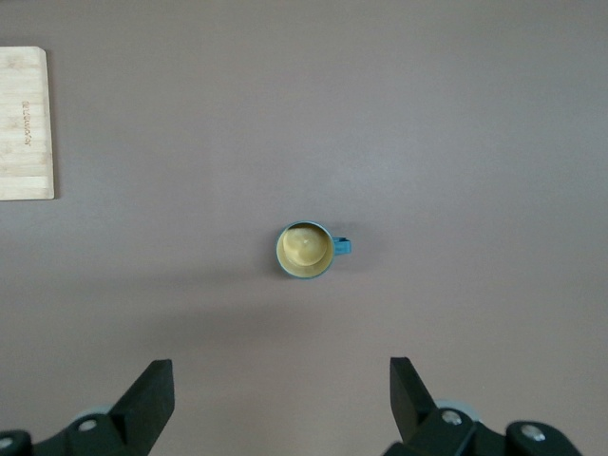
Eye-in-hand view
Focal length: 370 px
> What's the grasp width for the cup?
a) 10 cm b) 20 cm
a)
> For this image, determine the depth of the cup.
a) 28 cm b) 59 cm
b)
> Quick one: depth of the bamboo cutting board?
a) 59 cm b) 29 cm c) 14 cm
a)
